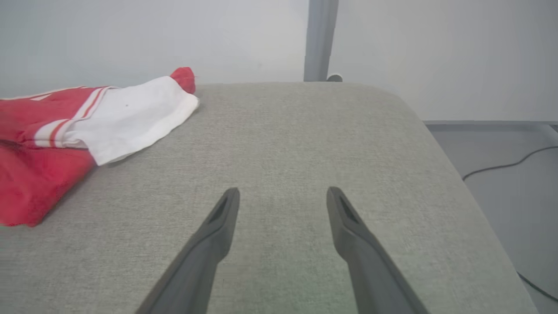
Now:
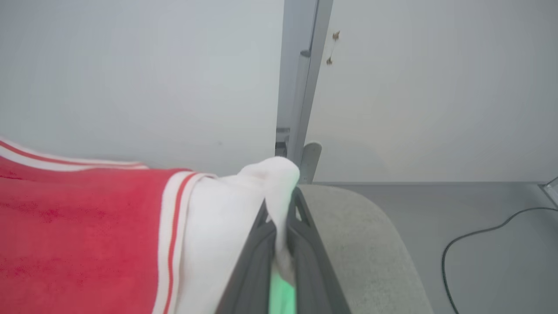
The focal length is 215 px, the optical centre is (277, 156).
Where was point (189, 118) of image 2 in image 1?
[234, 35]
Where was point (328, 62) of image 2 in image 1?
out of view
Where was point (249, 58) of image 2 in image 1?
out of view
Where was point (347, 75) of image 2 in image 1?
out of view
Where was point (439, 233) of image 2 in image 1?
[455, 167]
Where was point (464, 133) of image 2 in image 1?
[476, 65]
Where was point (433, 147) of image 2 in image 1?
[447, 81]
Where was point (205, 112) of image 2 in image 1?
[247, 29]
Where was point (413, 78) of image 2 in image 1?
[422, 3]
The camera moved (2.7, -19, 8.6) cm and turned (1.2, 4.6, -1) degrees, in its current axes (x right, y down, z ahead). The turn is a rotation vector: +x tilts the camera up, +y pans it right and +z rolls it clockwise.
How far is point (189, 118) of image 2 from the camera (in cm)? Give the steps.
Match in image 1: (234, 35)
Lens distortion: small
Without the rotation = (234, 35) rotated by (-1.2, -4.6, 1) degrees = (218, 38)
Disparity in y = 38 - 118 = -80 px
Pixels from centre = 38 - 156 = -118 px
Depth = (focal length * move down - pixels from centre * move ahead) / disparity = (215 * (-19) - (-118) * 8.6) / (-80) = (-4085 - (-1014.8)) / (-80) = -3070.2 / (-80) = 38.4 cm
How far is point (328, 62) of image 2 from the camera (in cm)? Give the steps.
Match in image 1: out of view, so can't triangulate
Estimated depth: about 39.5 cm
